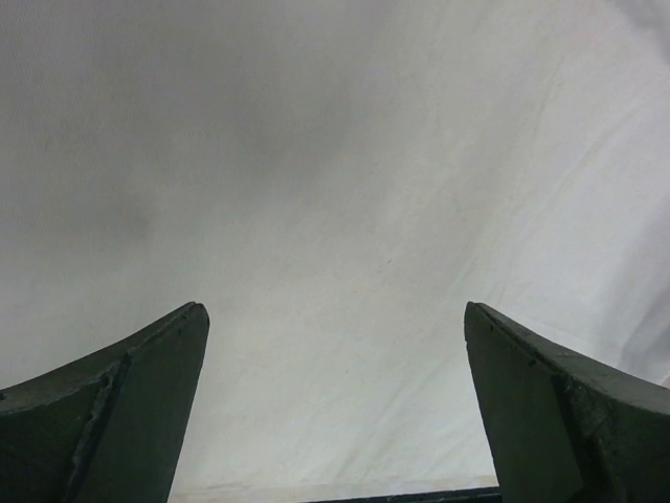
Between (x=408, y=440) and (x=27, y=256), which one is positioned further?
(x=408, y=440)

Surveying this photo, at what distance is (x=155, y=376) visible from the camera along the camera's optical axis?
105mm

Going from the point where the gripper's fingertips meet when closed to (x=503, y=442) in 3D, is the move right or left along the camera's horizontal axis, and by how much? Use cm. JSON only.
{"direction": "right", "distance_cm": 4.3}

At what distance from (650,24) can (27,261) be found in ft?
0.931

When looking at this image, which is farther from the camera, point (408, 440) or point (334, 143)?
point (408, 440)

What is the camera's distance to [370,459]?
30.8cm

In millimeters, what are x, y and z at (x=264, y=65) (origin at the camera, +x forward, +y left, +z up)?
(157, 25, 65)

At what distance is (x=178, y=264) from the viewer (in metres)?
0.183

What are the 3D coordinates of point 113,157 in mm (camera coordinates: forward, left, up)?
(154, 76, 32)

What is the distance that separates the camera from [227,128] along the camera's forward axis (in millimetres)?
163

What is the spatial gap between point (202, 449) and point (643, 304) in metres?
0.327

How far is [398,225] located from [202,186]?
3.64 inches

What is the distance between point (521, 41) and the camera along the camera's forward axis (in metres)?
0.188

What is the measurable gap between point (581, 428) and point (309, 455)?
0.755ft

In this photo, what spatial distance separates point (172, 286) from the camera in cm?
18.7

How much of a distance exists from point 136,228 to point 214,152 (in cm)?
4.1

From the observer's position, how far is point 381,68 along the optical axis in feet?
0.567

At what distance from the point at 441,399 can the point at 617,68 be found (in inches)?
8.51

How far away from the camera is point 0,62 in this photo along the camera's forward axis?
0.130 m

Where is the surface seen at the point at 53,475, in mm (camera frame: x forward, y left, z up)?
(68, 43, -34)

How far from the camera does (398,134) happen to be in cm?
19.0

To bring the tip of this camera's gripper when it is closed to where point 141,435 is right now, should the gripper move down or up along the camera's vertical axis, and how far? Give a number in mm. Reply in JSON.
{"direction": "down", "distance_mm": 21}

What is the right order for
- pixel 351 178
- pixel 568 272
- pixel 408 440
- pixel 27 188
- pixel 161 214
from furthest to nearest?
pixel 408 440, pixel 568 272, pixel 351 178, pixel 161 214, pixel 27 188

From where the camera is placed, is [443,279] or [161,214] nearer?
[161,214]

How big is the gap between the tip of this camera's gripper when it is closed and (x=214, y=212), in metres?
0.065

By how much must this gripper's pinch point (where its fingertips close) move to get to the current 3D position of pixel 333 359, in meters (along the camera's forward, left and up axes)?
(0.095, 0.001, -0.039)

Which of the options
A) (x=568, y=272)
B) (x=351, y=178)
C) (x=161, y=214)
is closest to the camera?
(x=161, y=214)
